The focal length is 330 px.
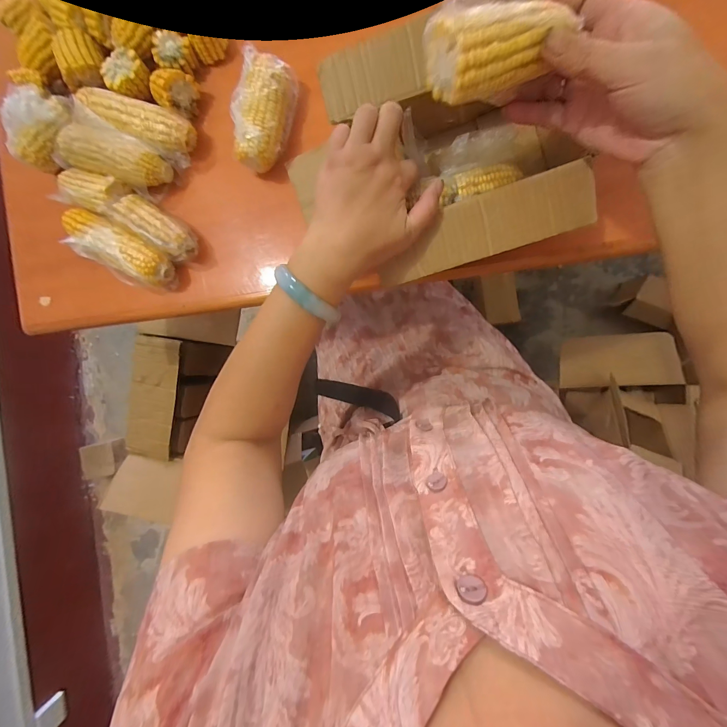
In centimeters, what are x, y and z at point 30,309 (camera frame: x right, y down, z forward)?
(-47.9, -7.8, 47.5)

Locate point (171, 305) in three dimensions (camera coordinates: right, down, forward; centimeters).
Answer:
(-25.7, -7.7, 44.1)

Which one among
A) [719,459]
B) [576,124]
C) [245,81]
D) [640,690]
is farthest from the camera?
[245,81]

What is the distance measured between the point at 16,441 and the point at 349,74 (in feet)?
4.964

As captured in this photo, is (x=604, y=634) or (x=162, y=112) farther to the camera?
(x=162, y=112)

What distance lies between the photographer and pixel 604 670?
0.393ft

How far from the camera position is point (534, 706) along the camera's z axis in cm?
12.0

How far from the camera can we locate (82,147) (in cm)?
39.6

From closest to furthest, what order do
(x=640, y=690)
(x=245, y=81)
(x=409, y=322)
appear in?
(x=640, y=690) → (x=245, y=81) → (x=409, y=322)

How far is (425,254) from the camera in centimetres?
32.5

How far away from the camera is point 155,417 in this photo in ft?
2.345

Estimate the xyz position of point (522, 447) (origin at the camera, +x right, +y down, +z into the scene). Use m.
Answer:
(0.108, 0.057, 0.225)

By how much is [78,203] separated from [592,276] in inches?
48.19

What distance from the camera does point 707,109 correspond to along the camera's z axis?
0.679ft

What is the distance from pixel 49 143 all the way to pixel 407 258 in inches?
19.19

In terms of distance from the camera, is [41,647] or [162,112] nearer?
[162,112]

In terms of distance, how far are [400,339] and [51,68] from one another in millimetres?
596

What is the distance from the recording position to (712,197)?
0.229 m

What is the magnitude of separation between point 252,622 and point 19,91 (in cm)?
60.7

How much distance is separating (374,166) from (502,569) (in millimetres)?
302

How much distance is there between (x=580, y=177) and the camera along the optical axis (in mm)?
295

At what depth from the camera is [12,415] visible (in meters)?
1.099

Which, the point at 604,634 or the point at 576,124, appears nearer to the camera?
the point at 604,634
